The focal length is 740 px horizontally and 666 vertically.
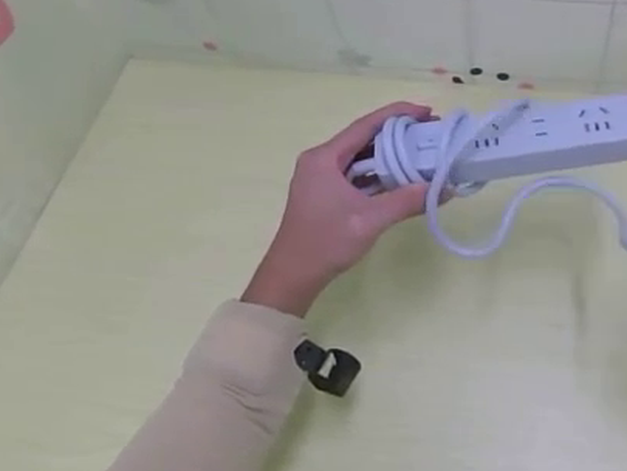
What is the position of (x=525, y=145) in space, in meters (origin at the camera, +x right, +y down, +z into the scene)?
(0.132, -0.061, 0.449)

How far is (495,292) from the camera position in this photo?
58.6 centimetres

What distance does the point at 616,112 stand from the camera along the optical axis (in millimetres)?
441

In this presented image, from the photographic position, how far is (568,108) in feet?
1.496

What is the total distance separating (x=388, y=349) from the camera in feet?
1.957

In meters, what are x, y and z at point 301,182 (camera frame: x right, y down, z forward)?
(-0.007, -0.039, 0.487)

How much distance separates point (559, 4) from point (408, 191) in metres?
0.249

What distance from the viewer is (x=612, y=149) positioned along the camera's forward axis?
1.437 ft

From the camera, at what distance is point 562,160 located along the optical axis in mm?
452

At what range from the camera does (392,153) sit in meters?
0.469

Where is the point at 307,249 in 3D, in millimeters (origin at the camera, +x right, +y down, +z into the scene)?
(-2, 9, 473)

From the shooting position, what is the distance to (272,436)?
476 millimetres

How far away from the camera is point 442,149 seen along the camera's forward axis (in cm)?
45.4
